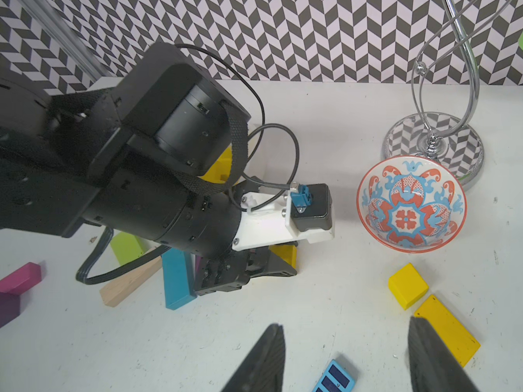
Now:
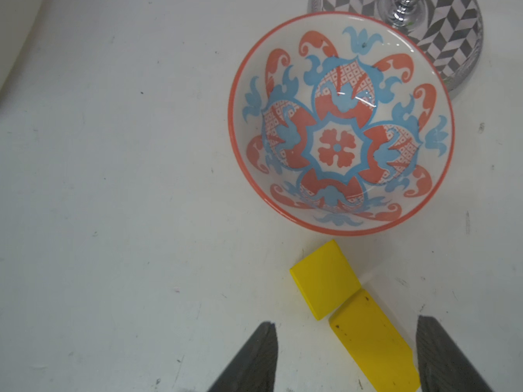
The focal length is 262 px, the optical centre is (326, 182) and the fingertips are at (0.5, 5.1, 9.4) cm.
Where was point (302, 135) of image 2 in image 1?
[386, 214]
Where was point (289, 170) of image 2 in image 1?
[382, 232]
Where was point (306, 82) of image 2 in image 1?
[386, 188]
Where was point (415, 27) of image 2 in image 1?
[443, 153]
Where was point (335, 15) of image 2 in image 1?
[398, 157]
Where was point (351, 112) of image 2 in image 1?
[411, 200]
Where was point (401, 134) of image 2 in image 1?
[441, 207]
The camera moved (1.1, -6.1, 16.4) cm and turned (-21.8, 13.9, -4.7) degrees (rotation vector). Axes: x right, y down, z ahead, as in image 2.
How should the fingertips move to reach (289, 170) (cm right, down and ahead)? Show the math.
In image 1: (382, 232)
Lens distortion: small, but non-square pixels can throw off triangulation
Estimated depth: about 17.2 cm
Right of the camera = (x - centre x) * depth / focal length = (289 - 326) * 17.2 / 262 = -2.4 cm
Down from the camera = (y - centre y) * depth / focal length = (170 - 182) * 17.2 / 262 = -0.8 cm
Offset = (right, down, depth) - fingertips = (-2.4, -0.8, 17.2) - (0.5, 5.1, 9.4) = (-2.9, -5.9, 7.8) cm
Between the fingers? no
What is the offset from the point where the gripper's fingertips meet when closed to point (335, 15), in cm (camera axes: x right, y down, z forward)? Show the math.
In image 1: (398, 157)
Lens distortion: small, but non-square pixels can throw off triangulation
Estimated depth: about 15.5 cm
Right of the camera: about 0.5 cm
Down from the camera: about -9.3 cm
Offset = (right, down, depth) - fingertips = (0.5, -9.3, 15.5) - (0.5, 5.1, 9.4) = (0.0, -14.4, 6.1) cm
Between the fingers? no
